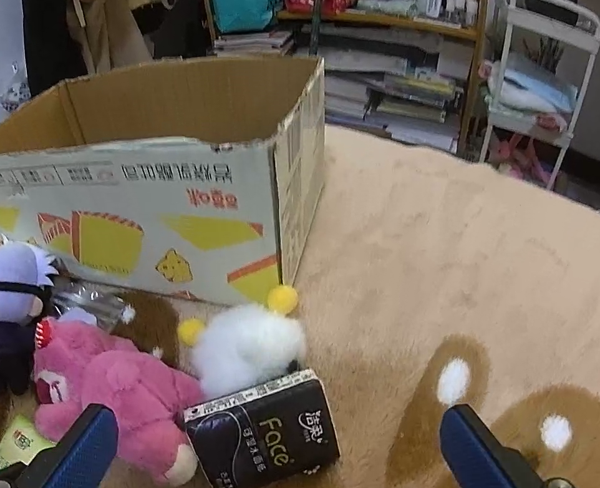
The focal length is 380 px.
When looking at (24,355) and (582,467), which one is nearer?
(582,467)

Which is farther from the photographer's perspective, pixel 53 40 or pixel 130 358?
pixel 53 40

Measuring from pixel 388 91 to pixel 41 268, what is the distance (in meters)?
0.912

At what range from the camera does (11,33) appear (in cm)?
80.5

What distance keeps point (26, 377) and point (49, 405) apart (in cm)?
6.2

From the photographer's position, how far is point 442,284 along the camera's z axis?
245mm

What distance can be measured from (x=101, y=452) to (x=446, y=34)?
100.5 centimetres

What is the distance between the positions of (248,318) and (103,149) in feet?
0.356

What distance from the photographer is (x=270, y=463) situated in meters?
0.154

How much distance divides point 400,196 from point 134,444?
0.866 ft

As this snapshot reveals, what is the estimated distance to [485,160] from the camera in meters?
0.823

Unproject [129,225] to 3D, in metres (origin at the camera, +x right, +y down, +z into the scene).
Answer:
(-0.093, -0.012, 0.197)

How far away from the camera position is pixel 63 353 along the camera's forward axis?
164 millimetres

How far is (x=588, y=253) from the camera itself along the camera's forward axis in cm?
26.7

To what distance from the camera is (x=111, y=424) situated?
0.309 ft

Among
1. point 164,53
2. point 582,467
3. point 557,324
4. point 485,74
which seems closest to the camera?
point 582,467

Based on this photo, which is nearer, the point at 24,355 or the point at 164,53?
the point at 24,355

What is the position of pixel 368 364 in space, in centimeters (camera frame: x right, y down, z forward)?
(3.9, 6.7, 20.7)

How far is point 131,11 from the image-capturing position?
2.752 ft

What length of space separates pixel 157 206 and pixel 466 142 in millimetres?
964

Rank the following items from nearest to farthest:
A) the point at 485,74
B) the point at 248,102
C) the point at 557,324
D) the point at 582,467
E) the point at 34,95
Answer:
the point at 582,467, the point at 557,324, the point at 248,102, the point at 485,74, the point at 34,95

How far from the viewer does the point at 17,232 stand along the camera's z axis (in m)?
0.227

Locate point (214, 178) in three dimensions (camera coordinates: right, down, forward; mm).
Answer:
(-37, -29, 165)
